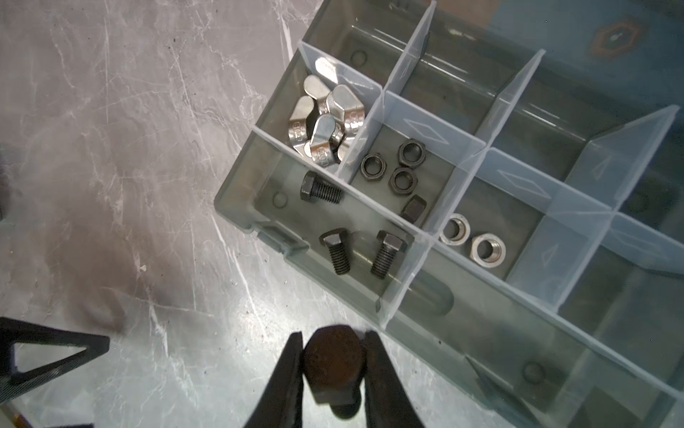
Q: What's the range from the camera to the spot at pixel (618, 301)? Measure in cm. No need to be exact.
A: 17 centimeters.
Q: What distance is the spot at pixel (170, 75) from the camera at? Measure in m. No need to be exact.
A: 0.26 meters.
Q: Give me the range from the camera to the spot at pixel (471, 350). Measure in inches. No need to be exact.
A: 7 inches.
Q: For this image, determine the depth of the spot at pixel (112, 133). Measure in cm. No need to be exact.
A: 26 centimeters.
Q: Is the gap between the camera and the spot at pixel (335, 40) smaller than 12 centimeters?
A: Nope.
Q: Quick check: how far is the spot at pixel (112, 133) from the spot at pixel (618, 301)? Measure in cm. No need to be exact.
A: 48 centimeters.
